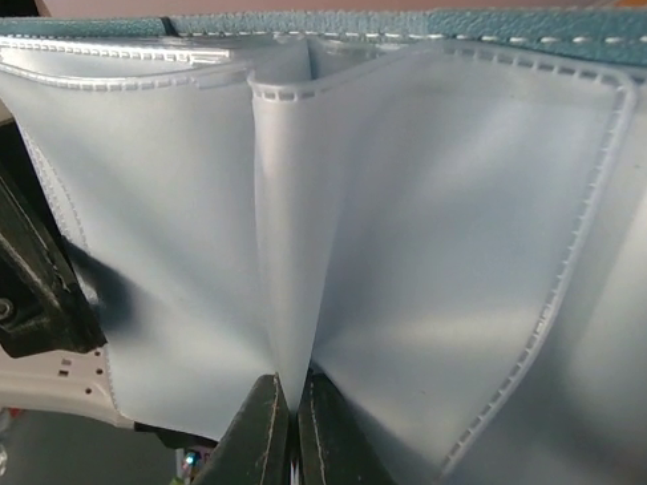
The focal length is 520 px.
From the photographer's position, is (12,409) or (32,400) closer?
(32,400)

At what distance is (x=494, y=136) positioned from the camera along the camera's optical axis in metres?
0.076

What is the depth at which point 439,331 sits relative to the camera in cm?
9.4

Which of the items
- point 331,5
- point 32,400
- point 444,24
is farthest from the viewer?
point 331,5

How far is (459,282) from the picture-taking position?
0.091 m

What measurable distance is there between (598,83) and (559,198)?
18 mm

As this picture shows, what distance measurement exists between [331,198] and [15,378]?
1.497 feet

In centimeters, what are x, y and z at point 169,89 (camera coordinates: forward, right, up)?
(7.8, -2.4, 2.4)

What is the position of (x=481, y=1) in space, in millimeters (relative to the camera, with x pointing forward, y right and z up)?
(640, 195, 297)

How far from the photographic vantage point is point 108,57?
0.081m

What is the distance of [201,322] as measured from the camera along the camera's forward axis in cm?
11.3

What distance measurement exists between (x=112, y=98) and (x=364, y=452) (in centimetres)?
6.5

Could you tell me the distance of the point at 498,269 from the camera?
88 millimetres

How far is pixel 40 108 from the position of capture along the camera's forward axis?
0.090 meters

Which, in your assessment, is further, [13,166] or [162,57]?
[13,166]

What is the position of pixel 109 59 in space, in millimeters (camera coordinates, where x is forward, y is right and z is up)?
(81, -35, 30)

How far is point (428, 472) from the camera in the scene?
0.100m

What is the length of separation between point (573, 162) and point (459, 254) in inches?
0.89

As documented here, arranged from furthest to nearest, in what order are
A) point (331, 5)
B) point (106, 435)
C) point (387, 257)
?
point (106, 435), point (331, 5), point (387, 257)

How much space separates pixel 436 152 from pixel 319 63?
22mm

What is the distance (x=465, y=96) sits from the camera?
0.074 meters

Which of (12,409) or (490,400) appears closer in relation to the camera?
(490,400)

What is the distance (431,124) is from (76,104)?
0.194 ft
